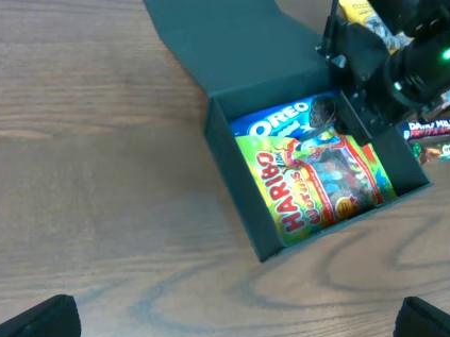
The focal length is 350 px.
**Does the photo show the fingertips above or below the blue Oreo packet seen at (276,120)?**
below

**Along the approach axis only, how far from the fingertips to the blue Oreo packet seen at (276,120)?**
355 millimetres

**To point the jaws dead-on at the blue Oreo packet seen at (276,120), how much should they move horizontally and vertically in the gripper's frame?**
right 52 millimetres, down 37 millimetres

